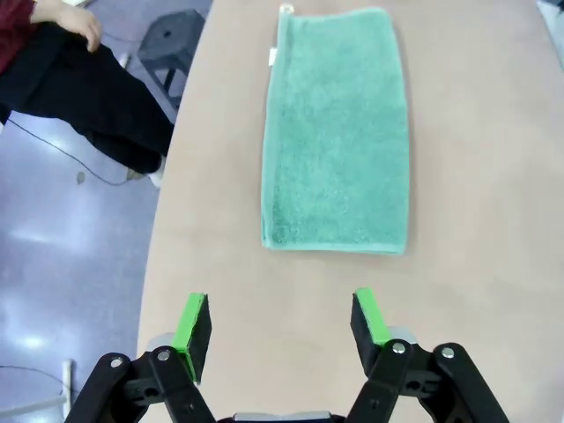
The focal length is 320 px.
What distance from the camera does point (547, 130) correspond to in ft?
1.03

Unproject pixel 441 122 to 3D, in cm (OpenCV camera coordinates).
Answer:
(20.2, -11.9, 35.2)

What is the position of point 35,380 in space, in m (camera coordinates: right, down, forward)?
(-1.645, 1.091, 1.495)

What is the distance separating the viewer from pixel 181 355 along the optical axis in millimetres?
100

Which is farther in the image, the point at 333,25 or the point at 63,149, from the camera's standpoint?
the point at 63,149

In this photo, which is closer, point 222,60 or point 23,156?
point 222,60

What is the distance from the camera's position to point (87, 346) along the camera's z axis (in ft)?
4.70

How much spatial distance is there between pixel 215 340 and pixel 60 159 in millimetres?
2020

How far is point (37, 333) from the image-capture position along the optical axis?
1.55 metres

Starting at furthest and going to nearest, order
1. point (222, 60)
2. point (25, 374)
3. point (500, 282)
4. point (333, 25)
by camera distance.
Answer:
point (25, 374), point (222, 60), point (333, 25), point (500, 282)

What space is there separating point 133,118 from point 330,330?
0.92 metres

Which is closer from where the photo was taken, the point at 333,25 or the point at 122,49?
the point at 333,25

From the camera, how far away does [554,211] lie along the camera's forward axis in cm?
29.6

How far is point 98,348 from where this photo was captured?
4.639 feet

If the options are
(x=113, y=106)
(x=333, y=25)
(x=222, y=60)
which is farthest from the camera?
(x=113, y=106)

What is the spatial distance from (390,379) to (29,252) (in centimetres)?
235.8

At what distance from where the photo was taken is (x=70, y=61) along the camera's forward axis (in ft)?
2.12

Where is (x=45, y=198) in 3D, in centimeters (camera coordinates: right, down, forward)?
(-155.8, -13.0, 172.5)

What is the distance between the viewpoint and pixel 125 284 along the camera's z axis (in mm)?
1437

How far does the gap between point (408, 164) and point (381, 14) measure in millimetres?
232

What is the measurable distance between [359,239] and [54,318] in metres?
1.96

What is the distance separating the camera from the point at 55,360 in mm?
1474

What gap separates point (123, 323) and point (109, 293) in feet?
0.59
